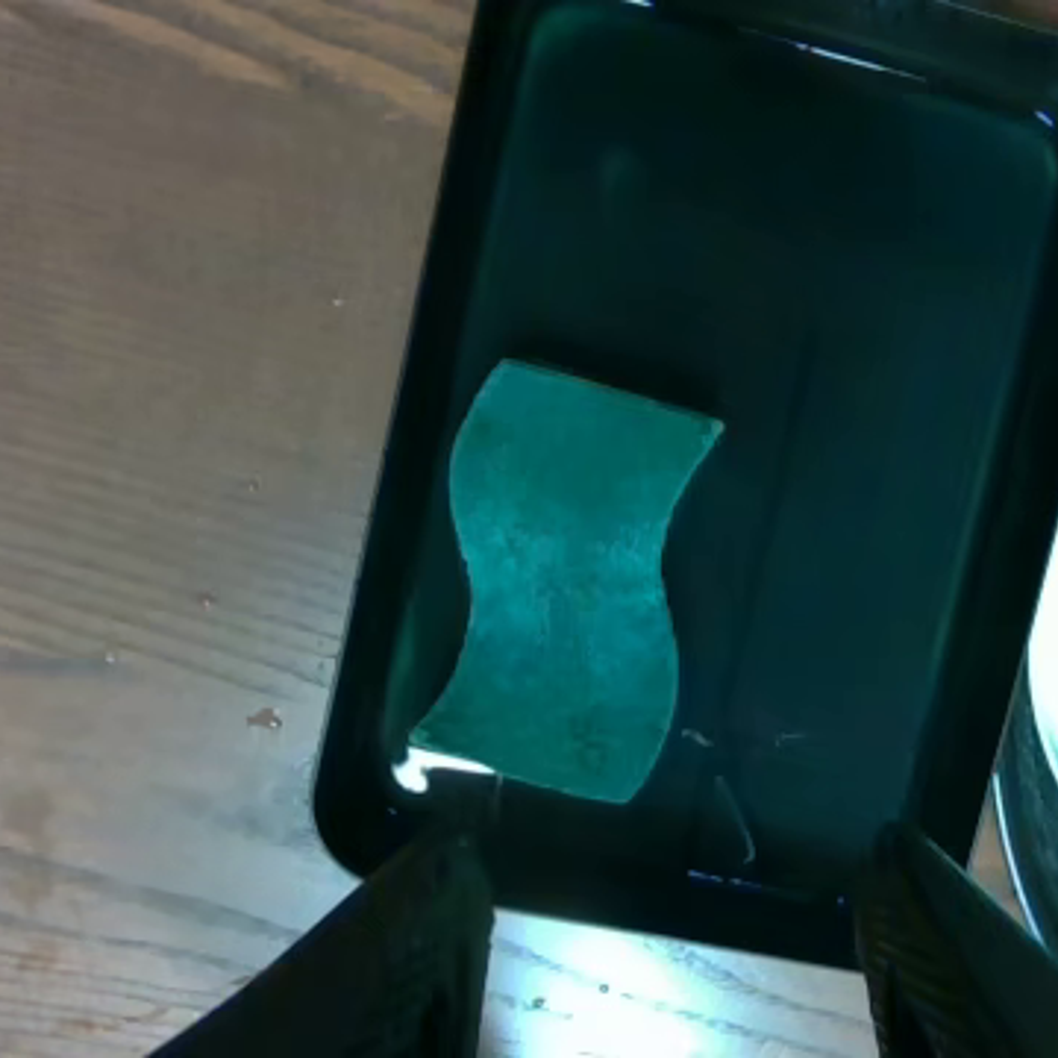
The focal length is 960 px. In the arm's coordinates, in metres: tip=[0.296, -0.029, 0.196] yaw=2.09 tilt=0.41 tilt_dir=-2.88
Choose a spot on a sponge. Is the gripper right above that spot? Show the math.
Sponge: pixel (574, 615)
Spot straight below the gripper: (603, 609)
Gap right in the image: about -0.008 m
Gap up in the image: about -0.001 m
Image right, in the arm's axes = (cos(yaw), sin(yaw)) = (cos(2.09), sin(2.09)) = (-0.496, 0.868)
Image up, in the arm's axes = (-sin(yaw), cos(yaw)) = (-0.868, -0.496)
Move = gap right * image right + gap up * image up = -0.008 * (-0.496, 0.868) + (-0.001) * (-0.868, -0.496) = (0.005, -0.006) m
New position = tip + move = (0.296, -0.029) + (0.005, -0.006) = (0.301, -0.035) m
Distance to move = sqrt(0.005^2 + (-0.006)^2) = 0.008 m
Lined up (within 0.02 m)? 0.008 < 0.02, so yes
